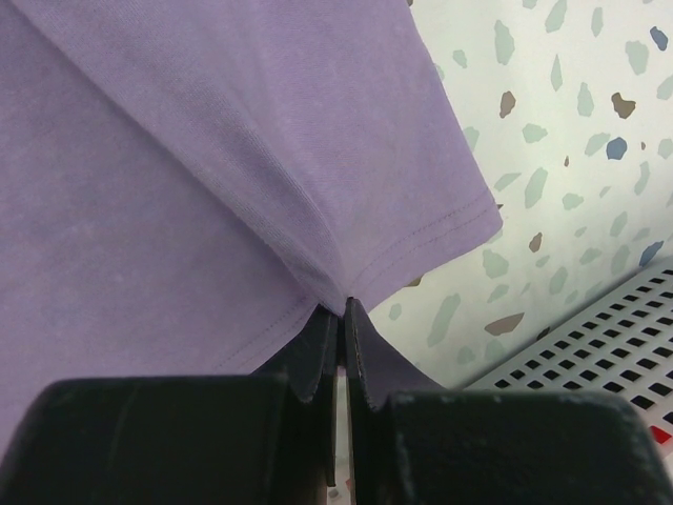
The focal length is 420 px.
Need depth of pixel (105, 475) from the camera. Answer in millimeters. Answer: ~30 millimetres.
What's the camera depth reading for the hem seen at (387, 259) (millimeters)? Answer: ~181 millimetres.
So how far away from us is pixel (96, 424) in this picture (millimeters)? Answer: ~33 millimetres.
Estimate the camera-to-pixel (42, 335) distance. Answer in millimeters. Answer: ~147 millimetres.
